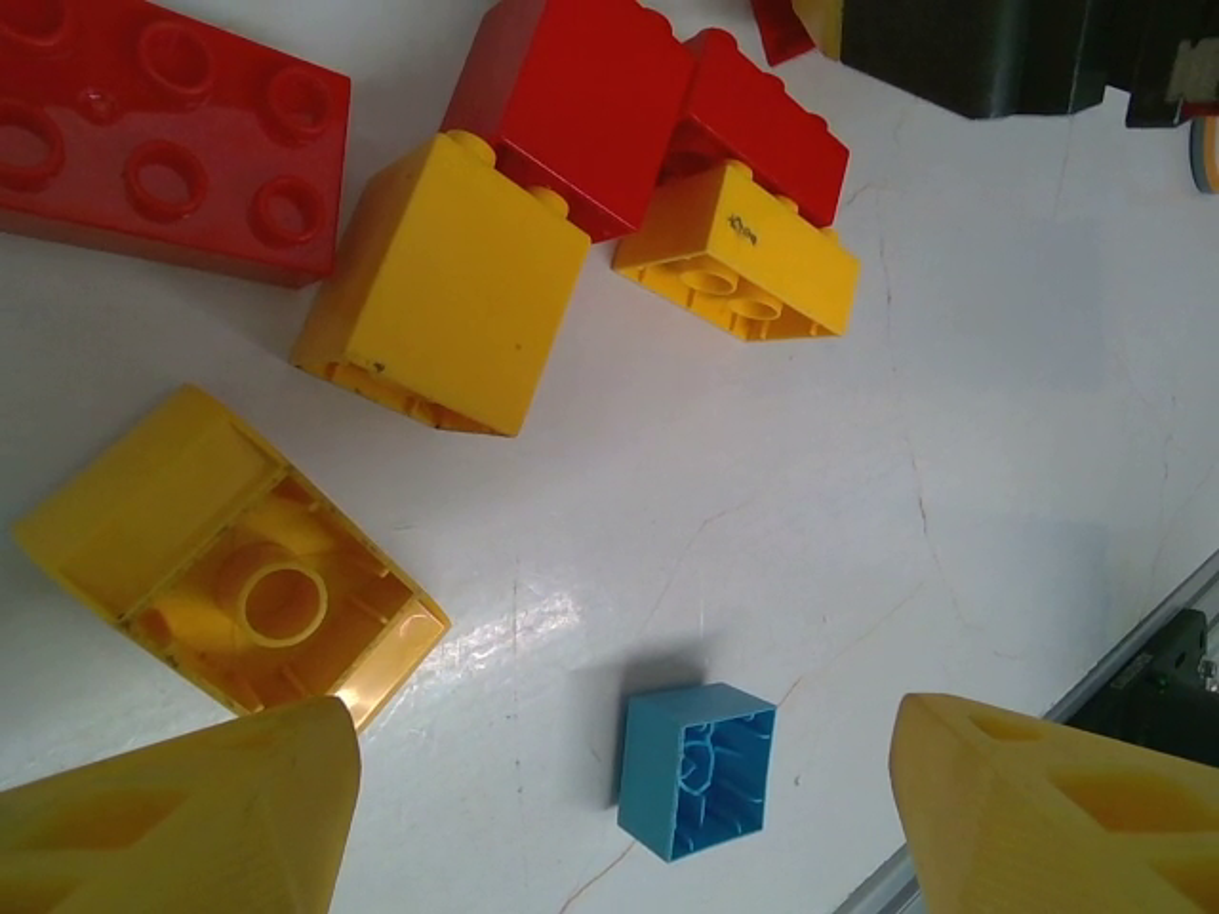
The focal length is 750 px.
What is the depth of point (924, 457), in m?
0.258
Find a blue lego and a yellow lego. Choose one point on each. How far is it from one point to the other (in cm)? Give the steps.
Blue lego: pixel (682, 732), depth ≈ 16.6 cm
Yellow lego: pixel (197, 541), depth ≈ 10.6 cm
Difference across the image ≈ 9.0 cm
Depth difference = 16.6 − 10.6 = 6.0 cm
Distance = √(difference across the image² + depth difference²) = √(9.0² + 6.0²) = 10.8 cm
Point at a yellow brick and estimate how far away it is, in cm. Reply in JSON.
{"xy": [726, 248], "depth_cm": 15.1}
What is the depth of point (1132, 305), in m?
0.360
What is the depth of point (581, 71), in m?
0.128
